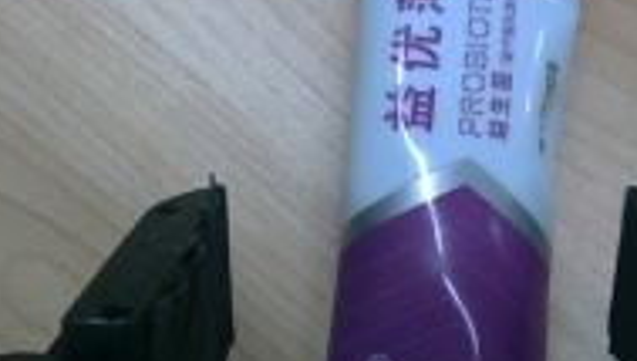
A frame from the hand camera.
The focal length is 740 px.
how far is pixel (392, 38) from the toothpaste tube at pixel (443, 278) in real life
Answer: 4.0cm
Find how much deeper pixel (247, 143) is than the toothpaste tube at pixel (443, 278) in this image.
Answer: 2.4cm
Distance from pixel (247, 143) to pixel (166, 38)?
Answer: 2.5cm
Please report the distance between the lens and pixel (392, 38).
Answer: 12.0cm
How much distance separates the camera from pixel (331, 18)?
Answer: 13.8cm
